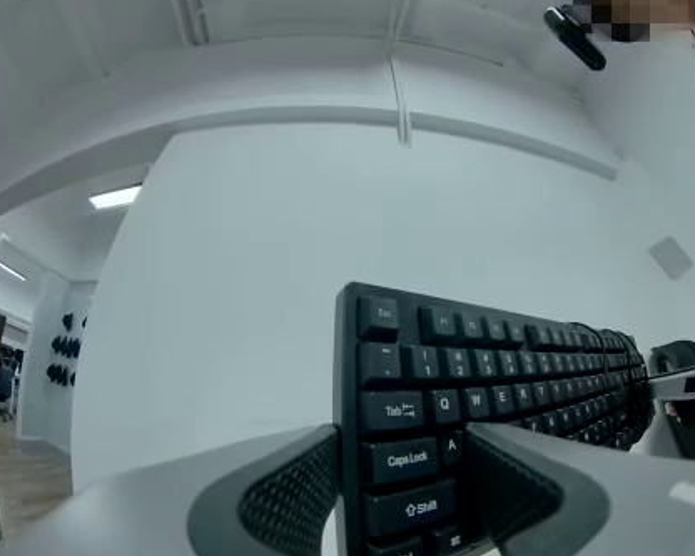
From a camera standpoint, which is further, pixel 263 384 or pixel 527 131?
pixel 527 131

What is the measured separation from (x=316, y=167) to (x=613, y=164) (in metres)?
1.598

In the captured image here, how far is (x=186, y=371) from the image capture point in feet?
1.963

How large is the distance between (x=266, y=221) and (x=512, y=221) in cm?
81.3

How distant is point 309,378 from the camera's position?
572 mm

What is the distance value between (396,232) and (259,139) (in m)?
0.715

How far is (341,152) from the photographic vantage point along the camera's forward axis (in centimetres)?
92.0

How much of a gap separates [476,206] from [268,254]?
2.269 ft

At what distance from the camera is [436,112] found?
3.161 ft

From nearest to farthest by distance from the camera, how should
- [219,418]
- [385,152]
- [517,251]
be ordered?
1. [219,418]
2. [517,251]
3. [385,152]

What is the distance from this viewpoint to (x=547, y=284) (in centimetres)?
63.6

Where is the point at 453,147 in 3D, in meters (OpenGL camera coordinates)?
(0.415, 0.554, -0.933)

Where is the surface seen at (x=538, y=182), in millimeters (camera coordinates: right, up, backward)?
(781, 431, -847)

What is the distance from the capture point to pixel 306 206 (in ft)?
2.639

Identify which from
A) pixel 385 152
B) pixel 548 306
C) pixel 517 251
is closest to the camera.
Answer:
pixel 548 306

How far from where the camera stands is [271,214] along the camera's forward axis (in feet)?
2.618

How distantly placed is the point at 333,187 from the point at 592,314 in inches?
38.13

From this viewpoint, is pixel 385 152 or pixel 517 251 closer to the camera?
pixel 517 251

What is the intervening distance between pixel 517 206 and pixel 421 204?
37.5 cm

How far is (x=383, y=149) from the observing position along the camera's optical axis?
0.924m

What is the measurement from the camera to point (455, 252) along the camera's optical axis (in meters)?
0.700

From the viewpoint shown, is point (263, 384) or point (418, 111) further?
point (418, 111)

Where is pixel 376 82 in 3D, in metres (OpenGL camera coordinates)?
(0.106, 1.016, -1.151)
